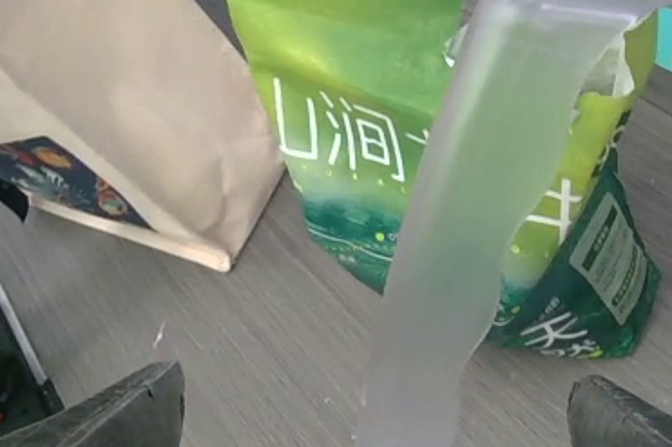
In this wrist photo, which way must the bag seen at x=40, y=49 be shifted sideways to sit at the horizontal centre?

right

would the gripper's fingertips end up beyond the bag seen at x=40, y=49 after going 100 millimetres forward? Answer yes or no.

no

